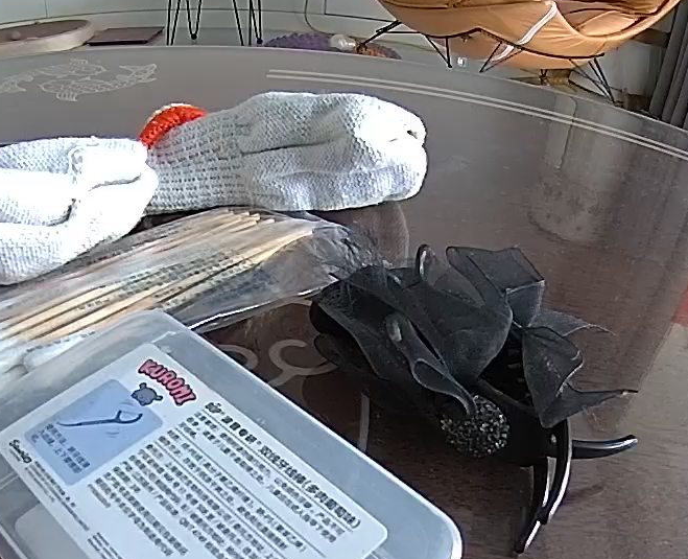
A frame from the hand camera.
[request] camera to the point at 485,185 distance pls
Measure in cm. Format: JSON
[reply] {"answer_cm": 29.3}
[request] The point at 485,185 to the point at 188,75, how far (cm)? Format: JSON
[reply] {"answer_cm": 20.6}
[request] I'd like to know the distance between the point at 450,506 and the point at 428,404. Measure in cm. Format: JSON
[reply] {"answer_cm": 2.7}
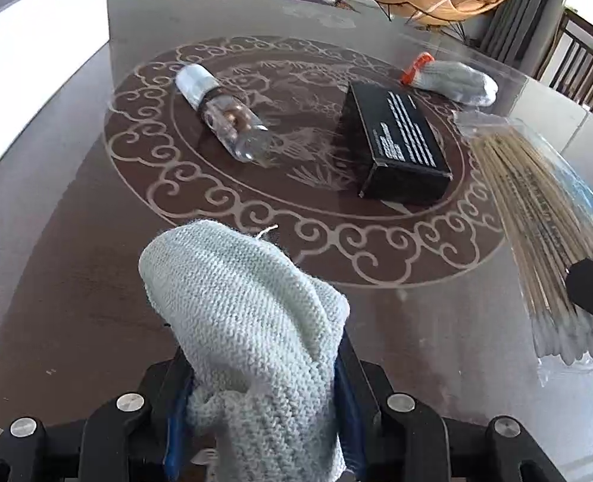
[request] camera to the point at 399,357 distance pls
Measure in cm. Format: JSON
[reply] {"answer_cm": 17.5}
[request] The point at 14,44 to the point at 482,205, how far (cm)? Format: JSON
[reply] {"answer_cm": 37.5}
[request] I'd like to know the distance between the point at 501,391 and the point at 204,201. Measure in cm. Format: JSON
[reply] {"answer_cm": 20.7}
